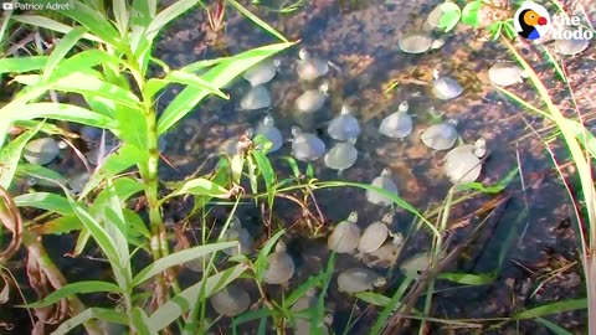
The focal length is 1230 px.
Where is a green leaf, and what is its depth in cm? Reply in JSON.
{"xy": [215, 81], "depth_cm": 130.1}
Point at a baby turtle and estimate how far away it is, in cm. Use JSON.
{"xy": [359, 281], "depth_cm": 136.3}
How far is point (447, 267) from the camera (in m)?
1.369
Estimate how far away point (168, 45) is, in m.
1.592
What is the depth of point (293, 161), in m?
1.466
